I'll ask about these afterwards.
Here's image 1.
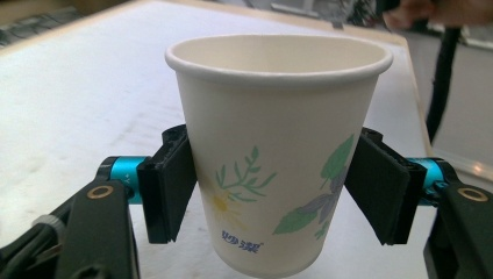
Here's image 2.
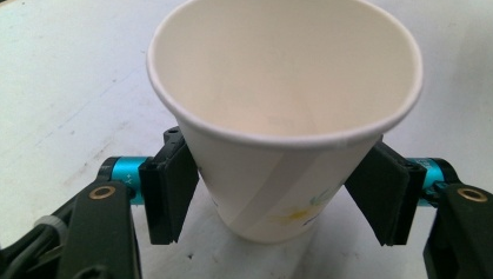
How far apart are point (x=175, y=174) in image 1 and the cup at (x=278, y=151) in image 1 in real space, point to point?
Just about 33 millimetres.
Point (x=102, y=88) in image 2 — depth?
Its depth is about 180 millimetres.
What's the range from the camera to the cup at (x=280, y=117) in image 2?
101 millimetres, roughly.
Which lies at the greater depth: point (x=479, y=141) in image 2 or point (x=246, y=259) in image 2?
It would be point (x=479, y=141) in image 2.
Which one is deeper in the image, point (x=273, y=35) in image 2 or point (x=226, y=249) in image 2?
That would be point (x=226, y=249) in image 2.
